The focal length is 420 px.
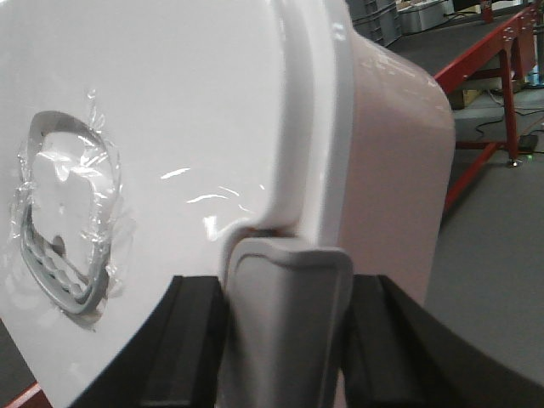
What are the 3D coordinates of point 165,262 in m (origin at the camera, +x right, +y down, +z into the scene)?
(-0.042, 0.028, 0.165)

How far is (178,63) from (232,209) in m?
0.059

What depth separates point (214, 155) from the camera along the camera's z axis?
14.2 centimetres

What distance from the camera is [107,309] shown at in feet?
0.726

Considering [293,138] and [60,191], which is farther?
[60,191]

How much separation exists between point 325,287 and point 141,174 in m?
0.108

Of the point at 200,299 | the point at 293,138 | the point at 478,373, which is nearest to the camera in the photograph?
the point at 478,373

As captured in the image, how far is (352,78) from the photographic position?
12.7cm

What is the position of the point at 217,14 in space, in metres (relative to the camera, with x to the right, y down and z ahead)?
(-0.018, -0.059, 0.140)

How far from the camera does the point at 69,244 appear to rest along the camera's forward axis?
0.230m

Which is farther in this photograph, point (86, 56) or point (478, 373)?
point (86, 56)

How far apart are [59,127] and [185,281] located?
0.166 m

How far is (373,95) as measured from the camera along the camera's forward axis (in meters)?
0.140

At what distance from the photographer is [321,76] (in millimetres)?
124

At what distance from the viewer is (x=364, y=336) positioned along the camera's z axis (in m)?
0.090

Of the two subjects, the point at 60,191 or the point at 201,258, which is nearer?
the point at 201,258

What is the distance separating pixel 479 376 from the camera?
6.9 cm

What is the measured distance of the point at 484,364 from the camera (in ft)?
0.237

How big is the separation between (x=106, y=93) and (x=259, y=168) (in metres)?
0.101

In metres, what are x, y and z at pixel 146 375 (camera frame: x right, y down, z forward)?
(-0.022, 0.033, 0.076)

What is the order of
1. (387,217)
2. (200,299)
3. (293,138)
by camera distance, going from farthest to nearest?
(387,217), (293,138), (200,299)

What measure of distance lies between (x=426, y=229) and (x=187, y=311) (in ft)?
0.489

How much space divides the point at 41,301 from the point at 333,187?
0.253 metres
